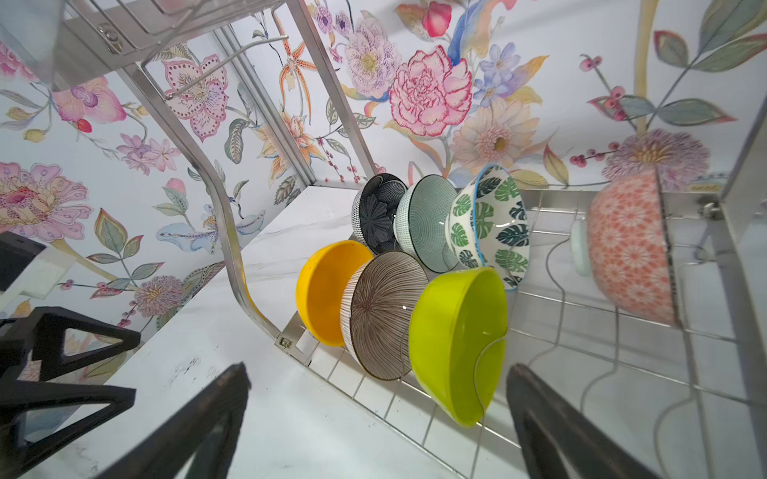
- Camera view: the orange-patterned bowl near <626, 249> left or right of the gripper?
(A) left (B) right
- (B)
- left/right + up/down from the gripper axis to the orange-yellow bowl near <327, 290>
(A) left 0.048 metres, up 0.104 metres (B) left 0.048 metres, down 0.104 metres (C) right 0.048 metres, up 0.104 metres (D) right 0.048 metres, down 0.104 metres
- (B)
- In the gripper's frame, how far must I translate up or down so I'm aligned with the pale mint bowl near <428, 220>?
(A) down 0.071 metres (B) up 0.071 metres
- (A)
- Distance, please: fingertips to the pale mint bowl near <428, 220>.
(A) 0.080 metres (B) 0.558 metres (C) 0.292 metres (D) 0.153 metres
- (C)
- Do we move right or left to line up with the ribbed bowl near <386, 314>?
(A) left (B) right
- (B)
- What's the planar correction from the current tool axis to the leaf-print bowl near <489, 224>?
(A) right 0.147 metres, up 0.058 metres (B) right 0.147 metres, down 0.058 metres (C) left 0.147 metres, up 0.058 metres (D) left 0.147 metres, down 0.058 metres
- (B)
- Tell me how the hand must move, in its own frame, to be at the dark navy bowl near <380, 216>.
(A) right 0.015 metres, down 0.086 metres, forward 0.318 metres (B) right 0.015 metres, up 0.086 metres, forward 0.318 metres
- (A)
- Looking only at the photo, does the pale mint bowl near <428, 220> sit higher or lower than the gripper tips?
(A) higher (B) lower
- (A)
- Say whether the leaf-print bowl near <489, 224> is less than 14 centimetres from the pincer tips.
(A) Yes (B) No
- (B)
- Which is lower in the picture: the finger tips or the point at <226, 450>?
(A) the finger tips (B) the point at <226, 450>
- (B)
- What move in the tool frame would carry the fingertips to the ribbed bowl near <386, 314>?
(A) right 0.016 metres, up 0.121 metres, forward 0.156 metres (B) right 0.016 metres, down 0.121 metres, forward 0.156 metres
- (B)
